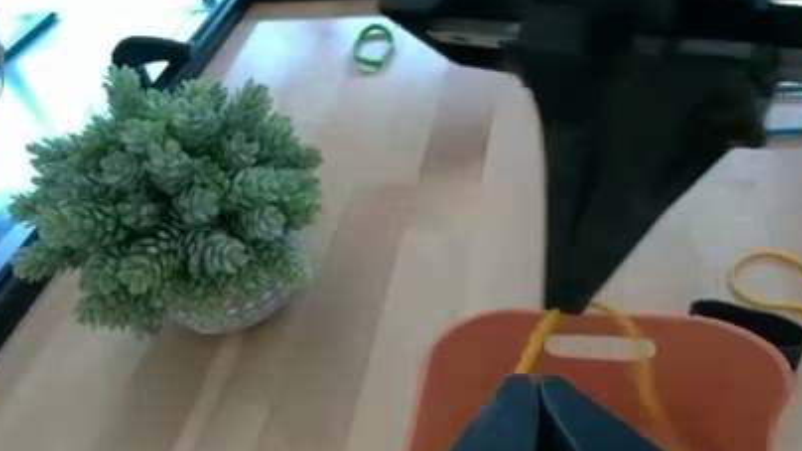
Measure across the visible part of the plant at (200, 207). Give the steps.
Actual span ≈ 13.3 cm
Endpoints: (30, 190), (312, 219)
Span in the image = √((312 - 30)² + (219 - 190)²) = 283 px
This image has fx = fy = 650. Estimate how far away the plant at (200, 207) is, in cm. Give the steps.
Distance = focal length · actual span / span in the image = 650 · 13.3 / 283 = 30.5 cm
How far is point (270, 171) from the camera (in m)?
0.318
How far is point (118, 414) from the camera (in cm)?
36.0
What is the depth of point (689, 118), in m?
0.173
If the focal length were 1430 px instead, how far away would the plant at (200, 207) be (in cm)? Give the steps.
Distance = focal length · actual span / span in the image = 1430 · 13.3 / 283 = 67.2 cm
